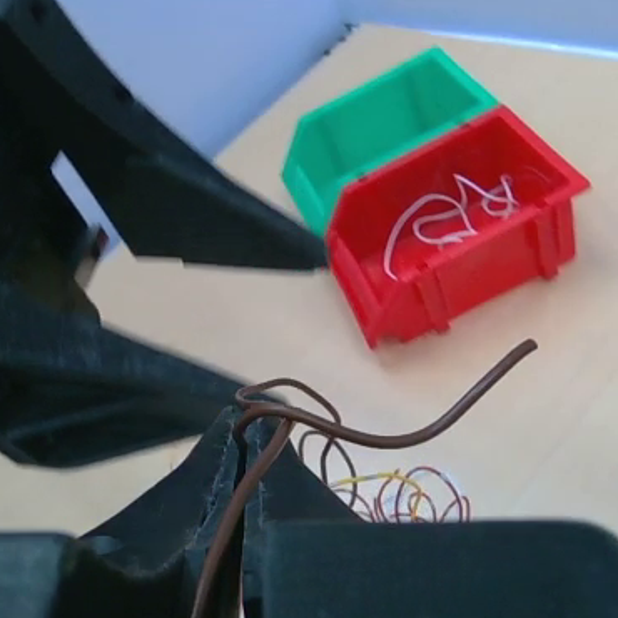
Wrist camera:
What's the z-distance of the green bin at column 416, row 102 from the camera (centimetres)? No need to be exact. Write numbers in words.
sixty-two centimetres
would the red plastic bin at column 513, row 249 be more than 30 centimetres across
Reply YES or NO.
NO
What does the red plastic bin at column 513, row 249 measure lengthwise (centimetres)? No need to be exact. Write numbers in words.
nineteen centimetres
